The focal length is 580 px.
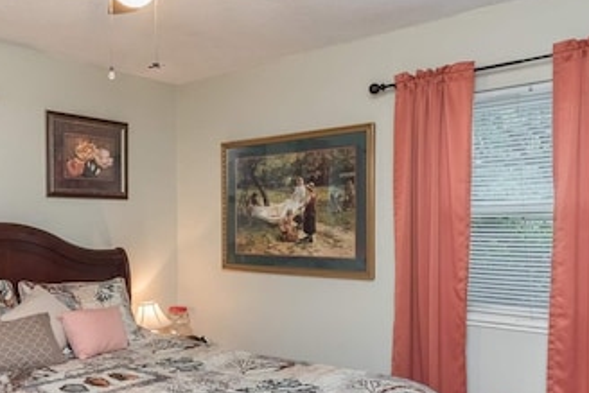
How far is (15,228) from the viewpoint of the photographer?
3.22 m

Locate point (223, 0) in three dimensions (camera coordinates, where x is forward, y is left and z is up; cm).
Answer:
(293, 36, 96)

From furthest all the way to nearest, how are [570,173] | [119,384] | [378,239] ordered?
[378,239] > [570,173] > [119,384]

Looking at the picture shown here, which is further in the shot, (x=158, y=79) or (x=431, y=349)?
(x=158, y=79)

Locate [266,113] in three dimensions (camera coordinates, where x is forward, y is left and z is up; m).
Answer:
(4.05, 0.21, 0.56)

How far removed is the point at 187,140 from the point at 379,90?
5.37ft

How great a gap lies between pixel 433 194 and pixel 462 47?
0.79 metres

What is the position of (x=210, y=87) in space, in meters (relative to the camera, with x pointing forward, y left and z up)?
(4.37, 0.64, 0.81)

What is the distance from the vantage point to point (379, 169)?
353 cm

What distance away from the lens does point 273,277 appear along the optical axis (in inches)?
156

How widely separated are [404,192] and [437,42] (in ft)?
2.74

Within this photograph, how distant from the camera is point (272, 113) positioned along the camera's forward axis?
13.2ft

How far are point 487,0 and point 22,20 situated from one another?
2.40m

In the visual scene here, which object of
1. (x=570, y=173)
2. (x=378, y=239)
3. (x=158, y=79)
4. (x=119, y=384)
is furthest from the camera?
(x=158, y=79)

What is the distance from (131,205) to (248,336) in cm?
127

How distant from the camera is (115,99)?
4.08 meters

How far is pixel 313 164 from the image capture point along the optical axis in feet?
12.4

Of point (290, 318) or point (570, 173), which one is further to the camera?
point (290, 318)

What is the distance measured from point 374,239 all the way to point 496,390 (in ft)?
3.36

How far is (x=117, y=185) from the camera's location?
158 inches

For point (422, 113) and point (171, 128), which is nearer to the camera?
point (422, 113)

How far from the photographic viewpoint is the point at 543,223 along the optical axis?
3.08 meters

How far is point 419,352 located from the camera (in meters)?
3.28
